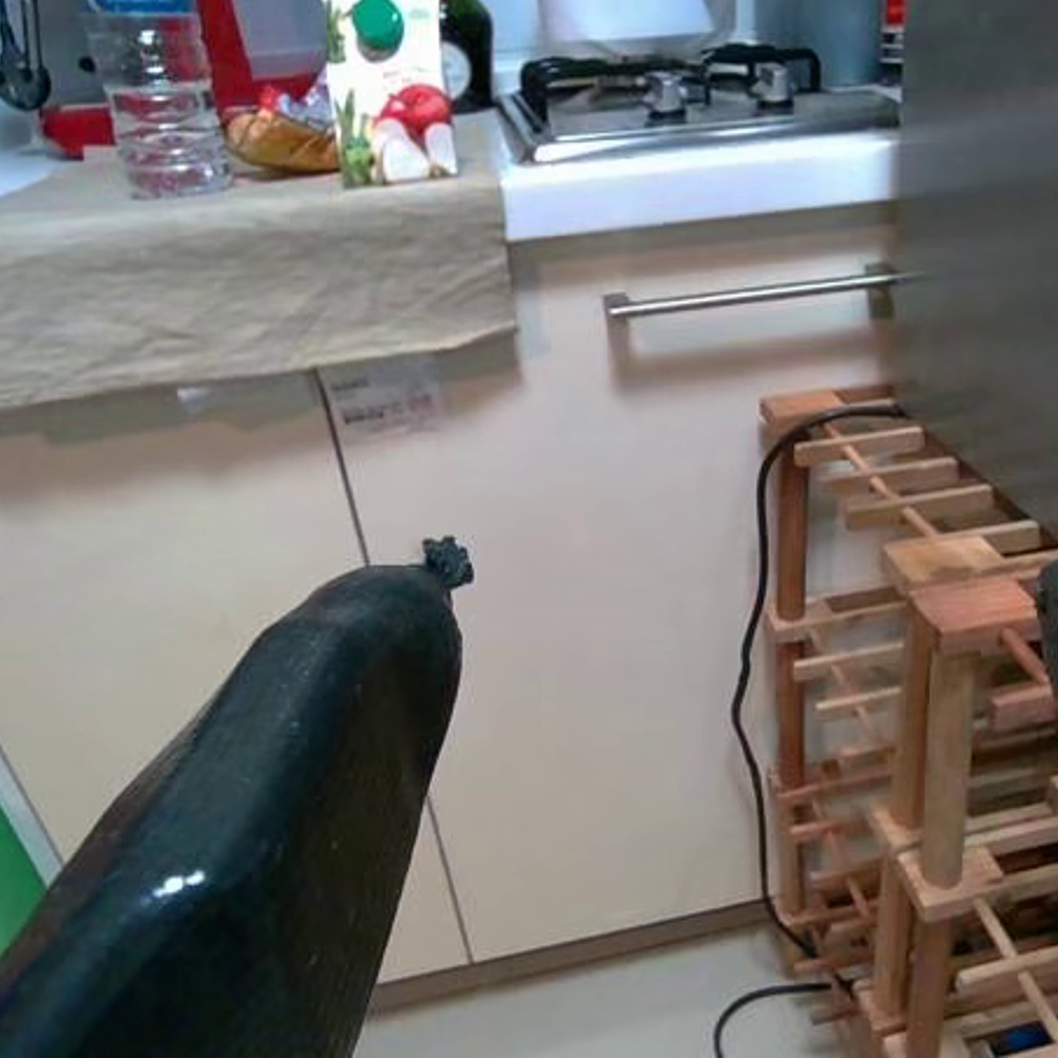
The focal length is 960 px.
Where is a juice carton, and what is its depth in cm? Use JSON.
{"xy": [379, 75], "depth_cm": 53.7}
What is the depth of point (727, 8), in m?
0.84
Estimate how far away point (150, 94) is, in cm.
54.9
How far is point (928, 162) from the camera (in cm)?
54.3
